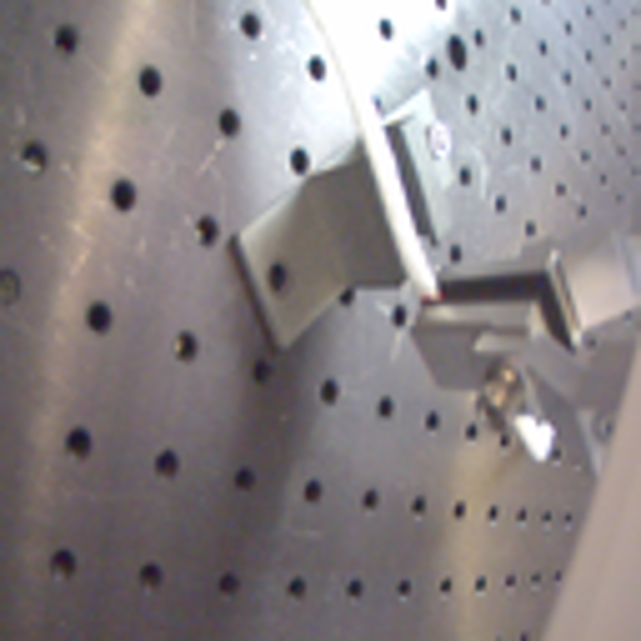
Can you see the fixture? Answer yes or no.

Yes

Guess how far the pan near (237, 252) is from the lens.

Not in this picture

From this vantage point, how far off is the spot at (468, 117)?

20.4cm

